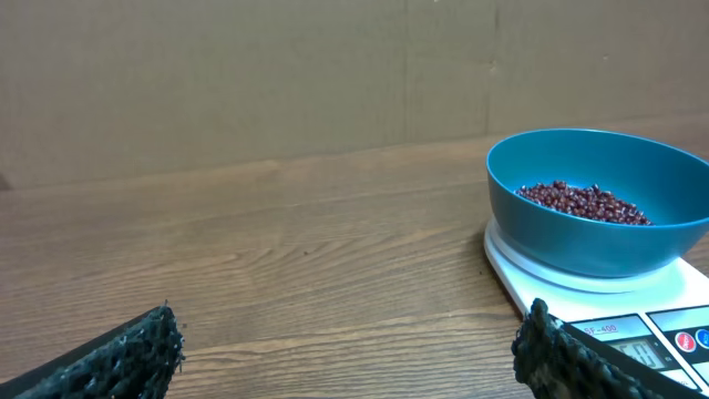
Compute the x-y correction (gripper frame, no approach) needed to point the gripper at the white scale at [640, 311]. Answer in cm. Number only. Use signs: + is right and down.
(+21.1, +11.8)

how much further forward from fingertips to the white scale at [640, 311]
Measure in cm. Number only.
13.0

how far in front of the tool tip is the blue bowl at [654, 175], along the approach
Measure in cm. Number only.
22.5

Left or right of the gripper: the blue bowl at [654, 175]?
right

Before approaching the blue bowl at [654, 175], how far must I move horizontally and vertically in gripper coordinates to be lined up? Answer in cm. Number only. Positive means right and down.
(+26.5, +4.7)

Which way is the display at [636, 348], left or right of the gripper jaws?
right

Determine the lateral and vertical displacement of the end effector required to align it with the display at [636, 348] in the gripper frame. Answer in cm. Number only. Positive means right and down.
(+19.1, +12.5)

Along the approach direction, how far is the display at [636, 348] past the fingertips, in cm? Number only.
10.3

